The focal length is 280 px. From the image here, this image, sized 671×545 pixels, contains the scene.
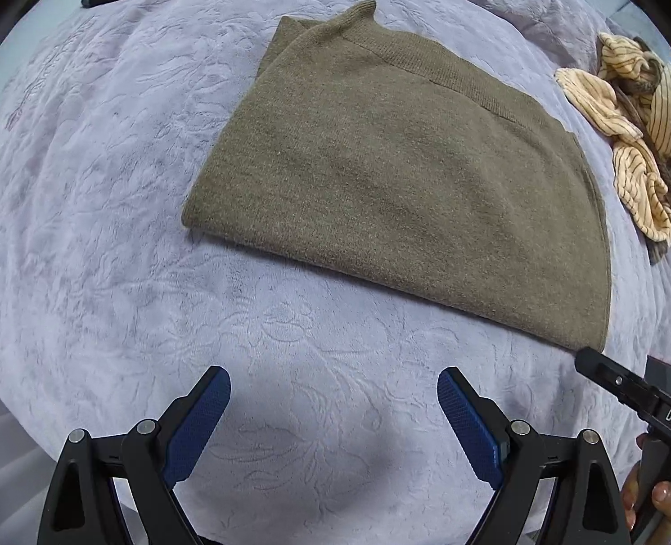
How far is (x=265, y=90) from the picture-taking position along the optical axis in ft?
0.574

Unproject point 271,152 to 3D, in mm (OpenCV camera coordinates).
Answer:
(-42, -80, 169)

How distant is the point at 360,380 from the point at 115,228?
209mm

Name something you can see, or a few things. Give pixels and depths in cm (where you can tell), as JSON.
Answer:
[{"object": "crumpled yellow striped garment", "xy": [636, 133]}, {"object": "lilac bedspread", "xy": [105, 209], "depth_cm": 15.7}, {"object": "olive-brown knit garment", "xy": [402, 174], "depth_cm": 18.1}]

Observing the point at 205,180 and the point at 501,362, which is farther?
the point at 501,362

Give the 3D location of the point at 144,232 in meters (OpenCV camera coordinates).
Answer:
(-0.135, -0.030, 0.161)

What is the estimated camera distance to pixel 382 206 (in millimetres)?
178

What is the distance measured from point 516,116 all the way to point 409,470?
36.8cm

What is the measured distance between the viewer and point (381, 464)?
158mm

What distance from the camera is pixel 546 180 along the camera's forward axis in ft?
0.718

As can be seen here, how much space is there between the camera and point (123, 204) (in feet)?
0.527

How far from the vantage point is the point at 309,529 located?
0.139 metres

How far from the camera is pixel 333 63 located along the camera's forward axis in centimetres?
20.0

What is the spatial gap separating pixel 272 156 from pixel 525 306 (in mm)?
218

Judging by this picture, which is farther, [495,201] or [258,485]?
[495,201]

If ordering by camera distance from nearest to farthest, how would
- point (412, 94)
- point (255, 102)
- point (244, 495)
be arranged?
point (244, 495), point (255, 102), point (412, 94)

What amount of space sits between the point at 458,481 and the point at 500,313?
144 mm

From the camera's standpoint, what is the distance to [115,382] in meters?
0.141
